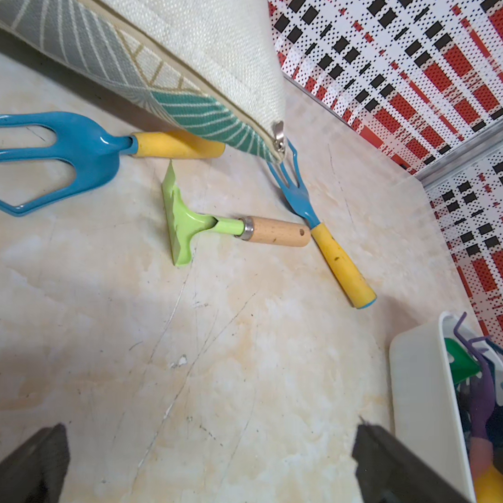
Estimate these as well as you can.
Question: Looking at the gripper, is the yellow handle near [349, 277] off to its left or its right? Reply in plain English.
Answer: To line up with the yellow handle near [349, 277], the gripper must shift right.

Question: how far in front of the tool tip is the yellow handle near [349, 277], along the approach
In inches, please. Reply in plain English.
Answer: The remaining forward travel before the fingers are even with the yellow handle near [349, 277] is 9.6 in.

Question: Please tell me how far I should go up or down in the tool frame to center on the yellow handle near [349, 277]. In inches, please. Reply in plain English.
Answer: The gripper's vertical error to the yellow handle near [349, 277], expressed in its own frame, is 3.1 in down.

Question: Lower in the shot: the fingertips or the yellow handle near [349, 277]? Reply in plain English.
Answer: The fingertips are lower in the shot.

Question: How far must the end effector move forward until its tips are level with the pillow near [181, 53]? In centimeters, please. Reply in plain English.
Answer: The along-axis distance from the fingertips to the pillow near [181, 53] works out to 14.4 cm.

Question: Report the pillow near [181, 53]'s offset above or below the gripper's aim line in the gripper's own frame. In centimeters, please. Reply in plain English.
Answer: The up/down move of the end effector in its own frame that lines it up with the pillow near [181, 53] is 11.0 cm up.

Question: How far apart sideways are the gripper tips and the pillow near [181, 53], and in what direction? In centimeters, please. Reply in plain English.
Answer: Relative to the jaws, the side-to-side position of the pillow near [181, 53] is 1.5 cm to the left.

